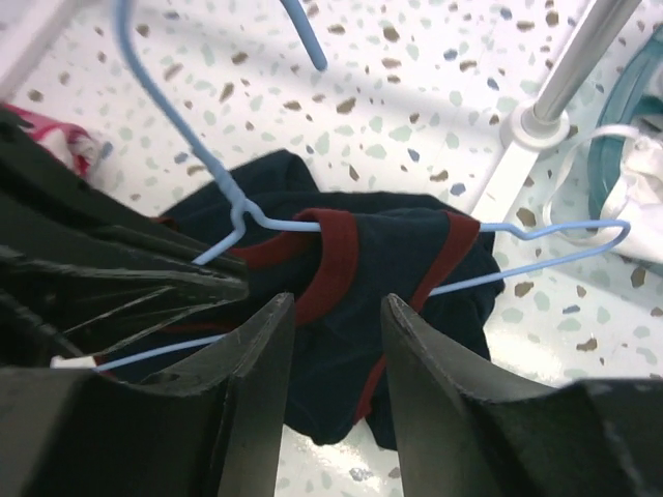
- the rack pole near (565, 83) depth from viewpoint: 321 mm
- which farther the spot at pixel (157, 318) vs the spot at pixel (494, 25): the spot at pixel (494, 25)
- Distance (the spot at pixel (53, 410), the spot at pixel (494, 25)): 531 mm
